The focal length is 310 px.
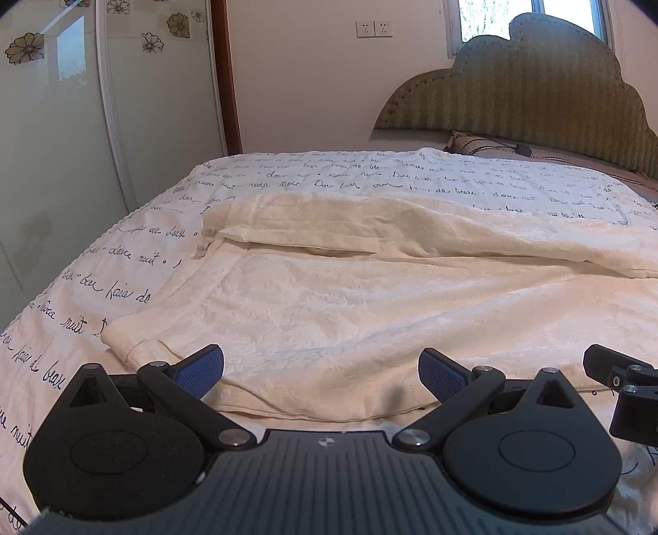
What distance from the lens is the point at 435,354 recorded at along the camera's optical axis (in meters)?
0.13

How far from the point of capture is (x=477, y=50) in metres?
1.03

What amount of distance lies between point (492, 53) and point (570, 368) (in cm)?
156.1

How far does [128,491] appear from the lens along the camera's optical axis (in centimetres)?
3.7

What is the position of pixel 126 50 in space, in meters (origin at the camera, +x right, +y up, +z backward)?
(-0.670, 0.760, -0.647)

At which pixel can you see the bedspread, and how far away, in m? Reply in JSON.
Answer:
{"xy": [103, 288], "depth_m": 0.283}

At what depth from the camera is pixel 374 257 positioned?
0.31 metres

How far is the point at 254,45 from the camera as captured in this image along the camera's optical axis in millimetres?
1217

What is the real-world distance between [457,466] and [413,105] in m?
1.54

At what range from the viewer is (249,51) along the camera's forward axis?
123.9 centimetres

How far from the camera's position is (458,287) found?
9.96 inches

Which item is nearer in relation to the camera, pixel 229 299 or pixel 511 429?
pixel 511 429

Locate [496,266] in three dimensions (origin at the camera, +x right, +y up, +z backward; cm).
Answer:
(17.2, 1.1, -27.5)

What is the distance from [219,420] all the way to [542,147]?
70.76 inches

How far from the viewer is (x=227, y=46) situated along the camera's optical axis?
3.953 feet

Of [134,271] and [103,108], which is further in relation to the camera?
[103,108]

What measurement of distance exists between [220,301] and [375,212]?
0.18 meters
